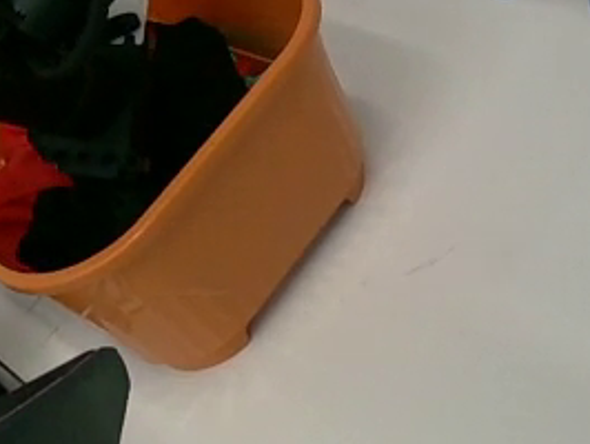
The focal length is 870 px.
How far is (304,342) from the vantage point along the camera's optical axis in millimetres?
614

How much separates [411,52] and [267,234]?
24.8 cm

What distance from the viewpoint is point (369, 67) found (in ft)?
2.47

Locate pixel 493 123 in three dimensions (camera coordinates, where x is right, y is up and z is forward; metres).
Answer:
(0.153, 0.076, 0.660)

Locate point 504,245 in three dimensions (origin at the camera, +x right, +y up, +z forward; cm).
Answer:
(14.7, -1.6, 59.3)

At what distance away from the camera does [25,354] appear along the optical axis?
0.72 meters

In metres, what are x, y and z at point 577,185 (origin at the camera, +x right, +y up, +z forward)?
(0.200, 0.026, 0.597)

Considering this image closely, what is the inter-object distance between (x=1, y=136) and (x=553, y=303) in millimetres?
527

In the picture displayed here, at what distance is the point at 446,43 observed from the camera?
2.396 feet

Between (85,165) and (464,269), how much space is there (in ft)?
0.86

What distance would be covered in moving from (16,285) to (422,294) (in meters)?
0.26

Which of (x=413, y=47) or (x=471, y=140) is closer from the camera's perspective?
(x=471, y=140)

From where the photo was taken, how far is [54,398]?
12.3 centimetres

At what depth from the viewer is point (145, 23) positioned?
1.991ft

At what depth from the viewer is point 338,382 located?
583 millimetres

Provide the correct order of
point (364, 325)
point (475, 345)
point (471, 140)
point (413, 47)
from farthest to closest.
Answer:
point (413, 47) > point (471, 140) > point (364, 325) > point (475, 345)

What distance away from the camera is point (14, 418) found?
11.2 centimetres

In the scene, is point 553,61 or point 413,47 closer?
point 553,61

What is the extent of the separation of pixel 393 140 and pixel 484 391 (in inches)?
9.23

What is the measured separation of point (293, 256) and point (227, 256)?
75mm

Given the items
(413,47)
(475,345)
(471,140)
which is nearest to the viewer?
(475,345)

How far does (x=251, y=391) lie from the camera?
1.993 feet

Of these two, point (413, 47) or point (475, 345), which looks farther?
point (413, 47)
